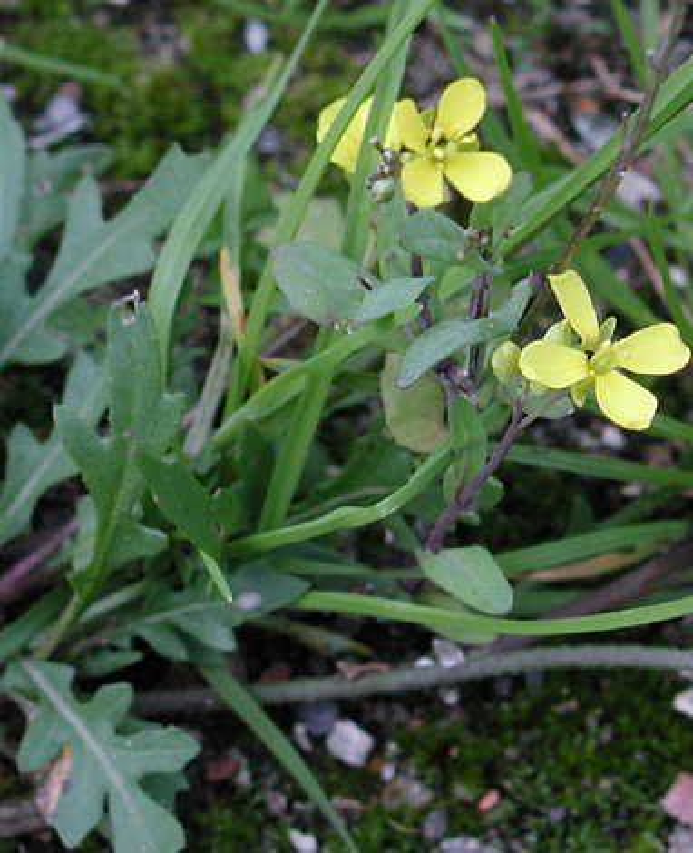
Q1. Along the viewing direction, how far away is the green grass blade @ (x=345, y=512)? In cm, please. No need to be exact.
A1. Around 21 cm.

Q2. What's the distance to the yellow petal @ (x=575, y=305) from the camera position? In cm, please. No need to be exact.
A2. About 19 cm.

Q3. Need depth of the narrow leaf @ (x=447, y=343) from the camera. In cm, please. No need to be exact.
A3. 19 cm.

